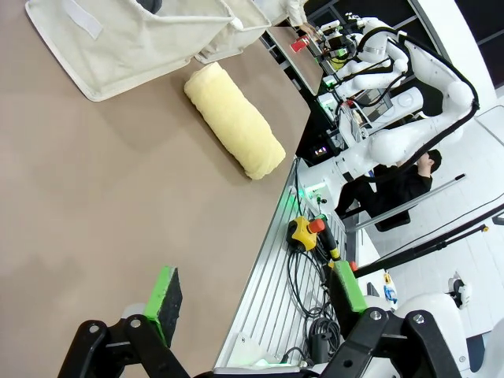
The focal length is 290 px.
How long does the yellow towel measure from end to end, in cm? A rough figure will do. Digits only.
21
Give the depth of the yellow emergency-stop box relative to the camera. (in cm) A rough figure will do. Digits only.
80
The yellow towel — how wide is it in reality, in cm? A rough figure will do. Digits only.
8
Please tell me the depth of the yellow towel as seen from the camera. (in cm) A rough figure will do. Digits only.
46
